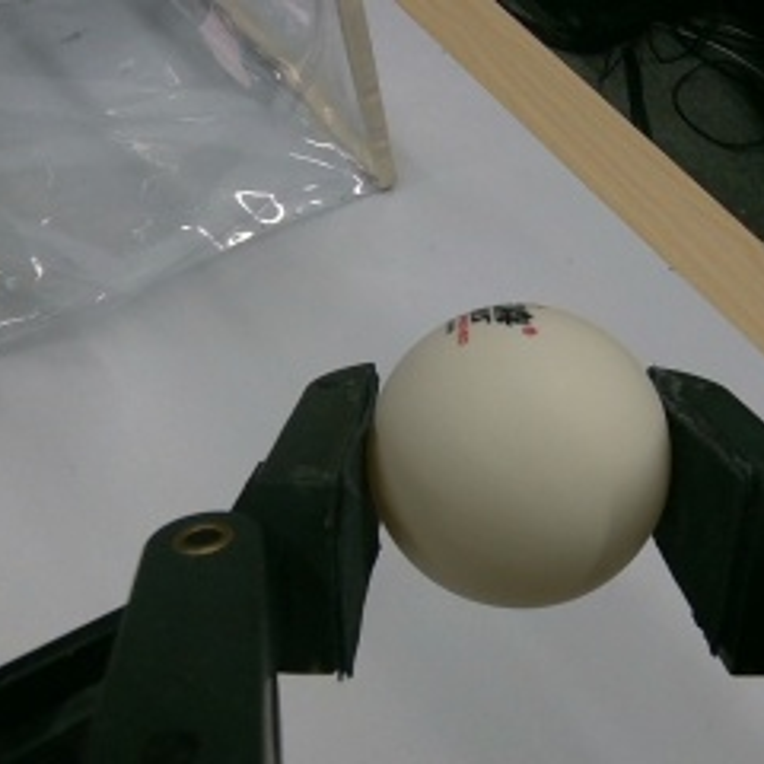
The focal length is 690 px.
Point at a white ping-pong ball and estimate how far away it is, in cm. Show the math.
Position in the image: (517, 453)
Edges: (370, 456), (670, 456)
Apparent size = 670 - 370 = 300 px
True size ≈ 3.6 cm
Depth = focal length × true size / apparent size = 690 × 3.6 / 300 = 8.3 cm
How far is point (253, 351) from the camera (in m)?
0.298
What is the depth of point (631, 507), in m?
0.080
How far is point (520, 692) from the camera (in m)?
0.252
